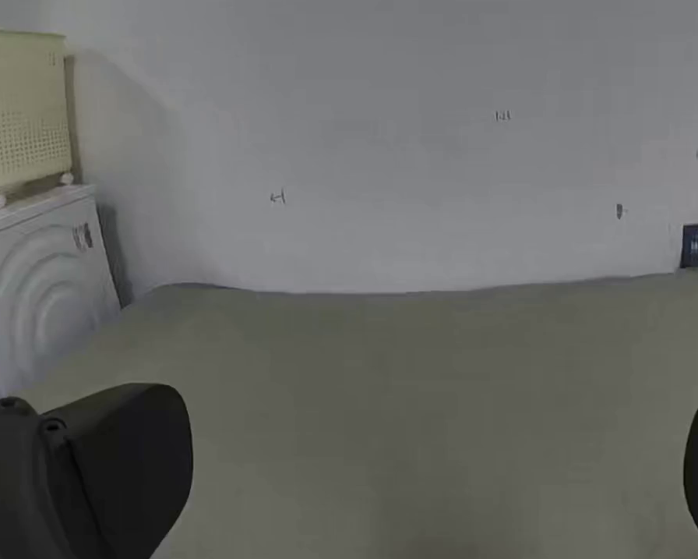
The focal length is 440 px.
Query: Which is further off, the point at (248, 163) or the point at (396, 535)?
[a] the point at (248, 163) [b] the point at (396, 535)
Result: [a]
Query: What is the distance between the camera and the point at (320, 93)?
[a] 51.3 cm [b] 241.8 cm [c] 111.4 cm [d] 525.0 cm
Result: [c]
Query: Is it the case that the point at (268, 92) lies farther from the camera than the point at (545, 13)?
[a] No [b] Yes
Result: [b]
Query: For this image, determine the depth of the point at (304, 196).
[a] 123.2 cm [b] 194.4 cm
Result: [a]
